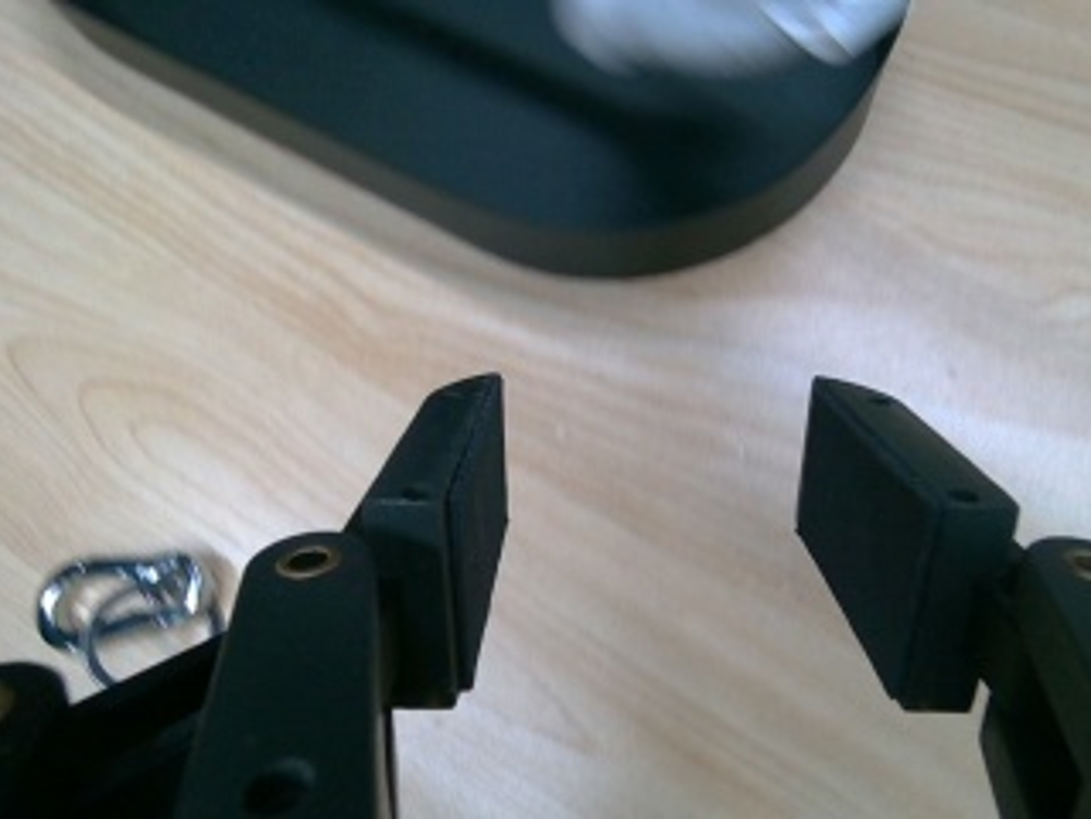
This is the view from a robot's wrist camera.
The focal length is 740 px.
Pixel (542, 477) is 0 mm above the table.
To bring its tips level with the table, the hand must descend 76 mm.
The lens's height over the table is 187 mm.
